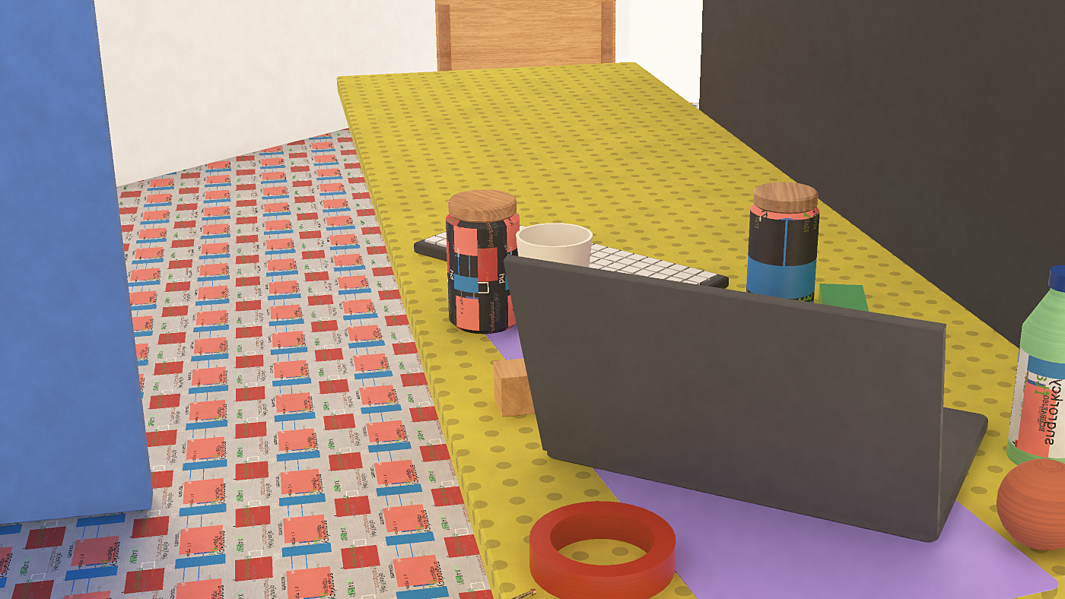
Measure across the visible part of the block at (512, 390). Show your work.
Physical span ≈ 5.0 cm
Endpoints: (510, 360), (515, 415)
Span in pixels = √((515 − 510)² + (415 − 360)²) = 55 px
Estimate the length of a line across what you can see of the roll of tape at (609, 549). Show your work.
Physical span ≈ 10.3 cm
Endpoints: (529, 549), (675, 549)
Span in pixels = 675 − 529 = 146 px
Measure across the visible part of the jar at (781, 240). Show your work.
Physical span ≈ 6.7 cm
Endpoints: (749, 238), (817, 243)
Span in pixels = √((817 − 749)² + (243 − 238)²) = 68 px
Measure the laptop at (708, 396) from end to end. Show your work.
Physical span ≈ 39.4 cm
Endpoints: (526, 367), (982, 440)
Span in pixels = √((982 − 526)² + (440 − 367)²) = 462 px
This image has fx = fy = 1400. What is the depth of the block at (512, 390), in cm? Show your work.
Distance from the camera = focal length × physical span ÷ span in pixels = 1400 × 5.0 ÷ 55 = 127.3 cm
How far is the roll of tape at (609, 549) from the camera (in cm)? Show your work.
Distance from the camera = focal length × physical span ÷ span in pixels = 1400 × 10.3 ÷ 146 = 98.8 cm
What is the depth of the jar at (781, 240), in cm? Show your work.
Distance from the camera = focal length × physical span ÷ span in pixels = 1400 × 6.7 ÷ 68 = 137.9 cm
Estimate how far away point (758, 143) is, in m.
2.479
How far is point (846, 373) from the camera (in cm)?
97.6
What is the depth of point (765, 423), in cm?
104.2
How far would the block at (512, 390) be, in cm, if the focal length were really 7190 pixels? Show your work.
Distance from the camera = focal length × physical span ÷ span in pixels = 7190 × 5.0 ÷ 55 = 653.6 cm
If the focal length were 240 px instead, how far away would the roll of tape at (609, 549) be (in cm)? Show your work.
Distance from the camera = focal length × physical span ÷ span in pixels = 240 × 10.3 ÷ 146 = 16.9 cm
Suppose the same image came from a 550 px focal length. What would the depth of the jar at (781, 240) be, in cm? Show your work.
Distance from the camera = focal length × physical span ÷ span in pixels = 550 × 6.7 ÷ 68 = 54.2 cm
